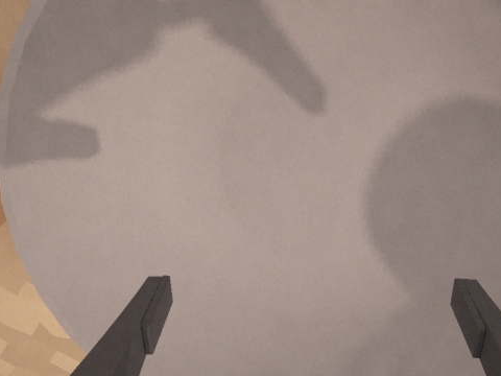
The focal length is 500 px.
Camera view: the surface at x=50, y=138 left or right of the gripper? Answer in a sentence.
In the photo, the surface at x=50, y=138 is found to the left of the gripper.
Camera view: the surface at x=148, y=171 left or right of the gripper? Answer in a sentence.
In the photo, the surface at x=148, y=171 is found to the left of the gripper.
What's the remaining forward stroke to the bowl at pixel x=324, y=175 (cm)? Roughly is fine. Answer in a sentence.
Depth-wise, along the approach, the bowl at pixel x=324, y=175 lies in front of the fingers by 6 cm.
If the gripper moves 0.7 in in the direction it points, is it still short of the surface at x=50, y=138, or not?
yes
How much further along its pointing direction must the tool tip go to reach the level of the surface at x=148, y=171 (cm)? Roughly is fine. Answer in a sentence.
Counting only the direction the gripper points, the surface at x=148, y=171 is ahead of the jaw tips by 5 cm.
